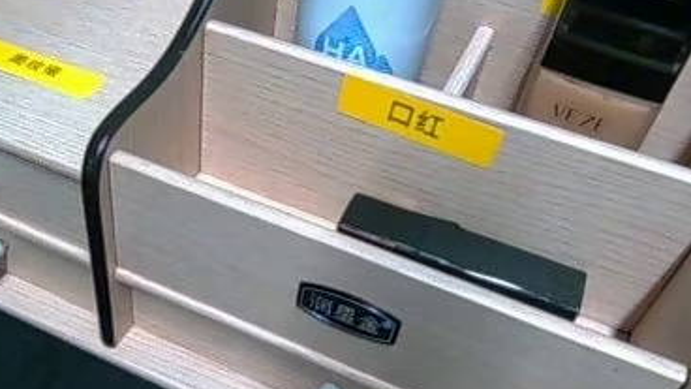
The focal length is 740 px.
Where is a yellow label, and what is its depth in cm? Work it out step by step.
Position in the image: (419, 121)
Endpoints: (341, 91), (499, 151)
Apparent span = √((499 − 341)² + (151 − 91)²) = 169 px
Physical span ≈ 5.0 cm
Distance = focal length × physical span ÷ apparent span = 740 × 5.0 ÷ 169 = 21.9 cm
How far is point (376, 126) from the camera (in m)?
0.23
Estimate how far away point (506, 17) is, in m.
0.25
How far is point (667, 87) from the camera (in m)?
0.21
